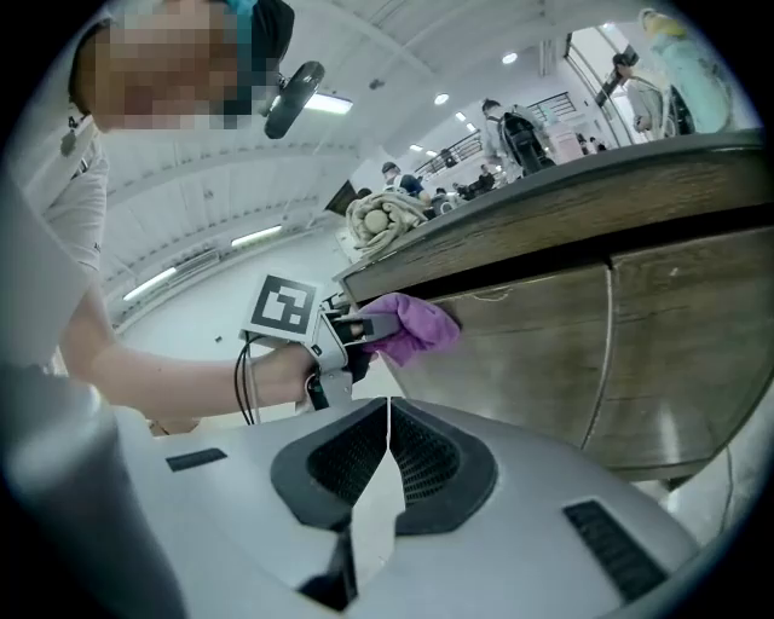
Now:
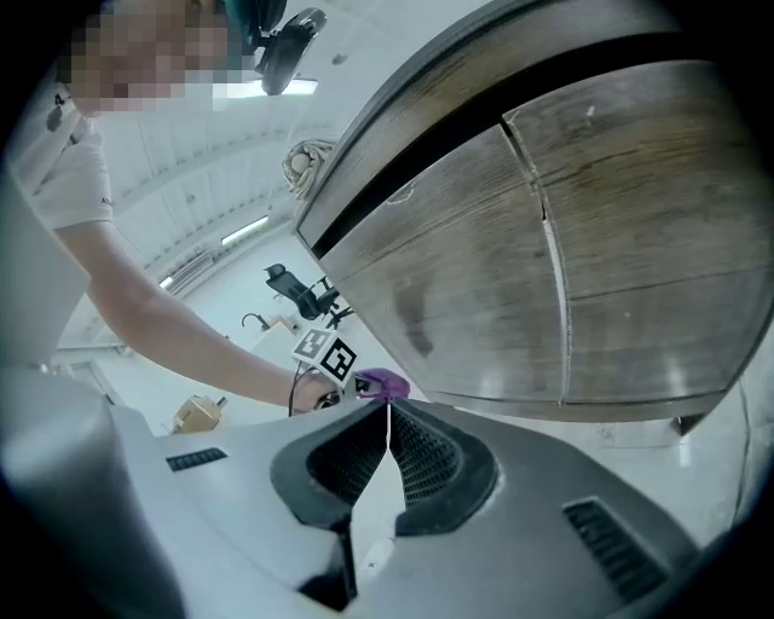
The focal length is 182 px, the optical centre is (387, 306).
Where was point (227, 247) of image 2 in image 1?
[236, 248]
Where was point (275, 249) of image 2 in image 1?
[283, 258]
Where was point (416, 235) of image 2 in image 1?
[491, 331]
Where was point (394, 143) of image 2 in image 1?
[505, 247]
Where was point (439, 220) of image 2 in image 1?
[520, 327]
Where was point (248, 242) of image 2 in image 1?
[258, 247]
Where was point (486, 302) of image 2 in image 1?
[535, 394]
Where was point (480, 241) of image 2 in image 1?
[550, 351]
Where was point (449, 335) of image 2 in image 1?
[487, 410]
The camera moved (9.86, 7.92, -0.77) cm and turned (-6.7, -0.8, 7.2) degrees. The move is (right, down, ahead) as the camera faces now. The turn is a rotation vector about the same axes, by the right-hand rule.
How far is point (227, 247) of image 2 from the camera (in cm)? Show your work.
Same point in image 1: (236, 248)
Lens distortion: too large to triangulate
Depth ≈ 351.9 cm
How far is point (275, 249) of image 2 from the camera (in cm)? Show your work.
Same point in image 1: (283, 258)
Lens distortion: too large to triangulate
Depth ≈ 437.6 cm
